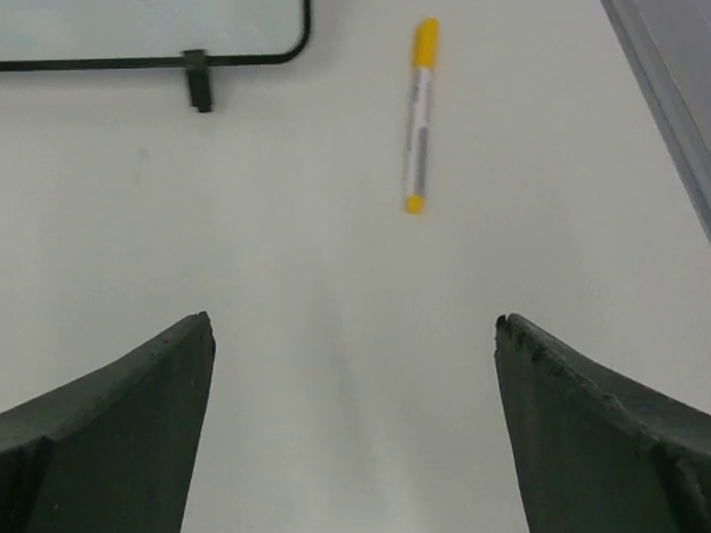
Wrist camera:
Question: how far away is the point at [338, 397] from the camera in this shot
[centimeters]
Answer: 30.8 cm

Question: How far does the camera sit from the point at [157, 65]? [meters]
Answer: 0.338 m

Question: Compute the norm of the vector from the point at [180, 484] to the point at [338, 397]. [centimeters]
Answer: 18.8 cm

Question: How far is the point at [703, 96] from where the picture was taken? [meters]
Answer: 0.445 m

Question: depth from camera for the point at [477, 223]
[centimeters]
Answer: 35.5 cm

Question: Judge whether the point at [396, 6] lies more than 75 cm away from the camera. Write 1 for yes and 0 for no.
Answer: 0

